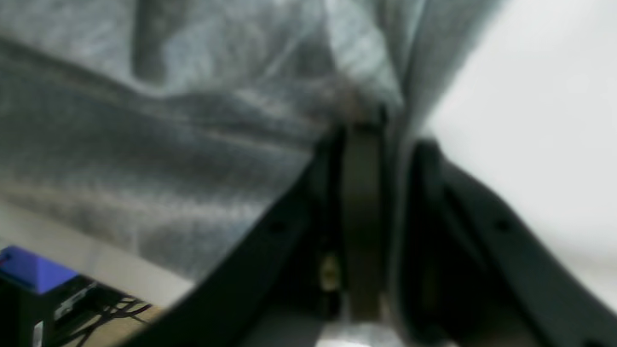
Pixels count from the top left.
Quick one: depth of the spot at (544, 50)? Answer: The spot at (544, 50) appears at a camera distance of 9.4 cm.
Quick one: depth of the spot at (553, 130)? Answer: The spot at (553, 130) appears at a camera distance of 10.0 cm.
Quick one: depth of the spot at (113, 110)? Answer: The spot at (113, 110) appears at a camera distance of 13.6 cm.
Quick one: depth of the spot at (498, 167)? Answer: The spot at (498, 167) appears at a camera distance of 10.7 cm.
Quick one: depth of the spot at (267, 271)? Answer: The spot at (267, 271) appears at a camera distance of 7.4 cm.
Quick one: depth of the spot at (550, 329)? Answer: The spot at (550, 329) appears at a camera distance of 5.5 cm.
